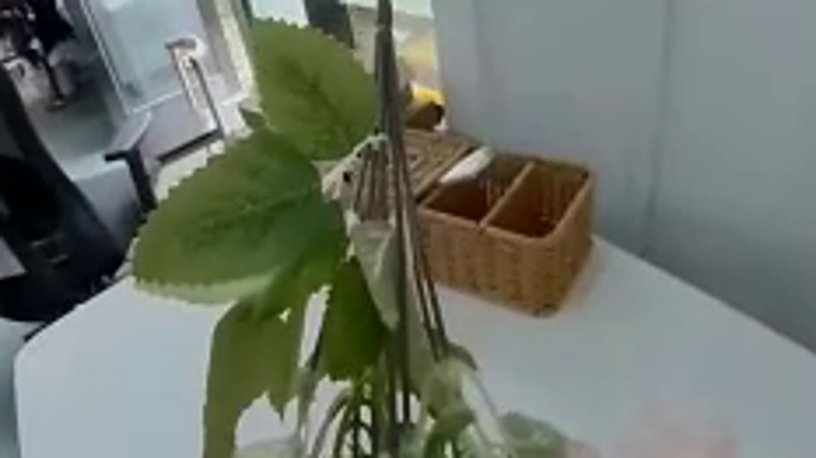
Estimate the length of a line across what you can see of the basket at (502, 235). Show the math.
Actual size ~ 14.4 cm
Edges: (504, 155), (504, 302)
Size in the image = 302 - 155 = 147 px
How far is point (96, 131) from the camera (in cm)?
320.2
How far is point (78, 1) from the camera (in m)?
2.479
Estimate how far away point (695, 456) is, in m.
0.348
